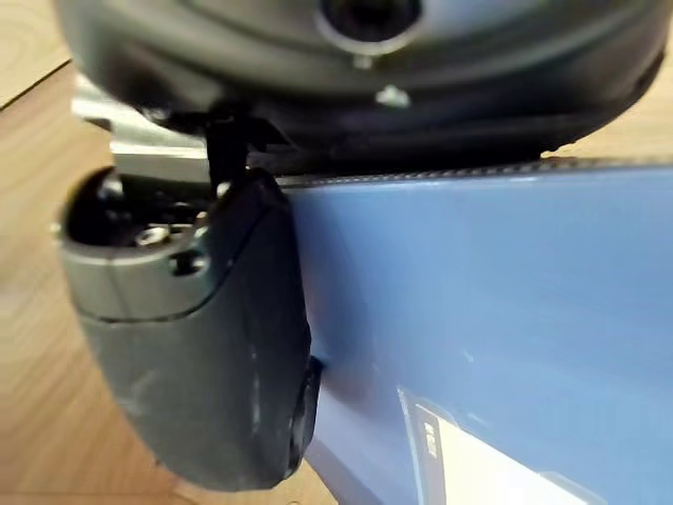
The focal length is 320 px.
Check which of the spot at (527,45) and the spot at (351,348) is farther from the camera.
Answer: The spot at (351,348)
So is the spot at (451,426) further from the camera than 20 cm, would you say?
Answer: No
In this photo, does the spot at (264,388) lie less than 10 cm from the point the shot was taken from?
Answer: Yes
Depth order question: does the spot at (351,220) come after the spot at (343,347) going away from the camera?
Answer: No
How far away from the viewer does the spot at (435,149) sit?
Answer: 5.8 cm
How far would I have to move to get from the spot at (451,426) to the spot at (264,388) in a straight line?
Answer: 4.2 cm
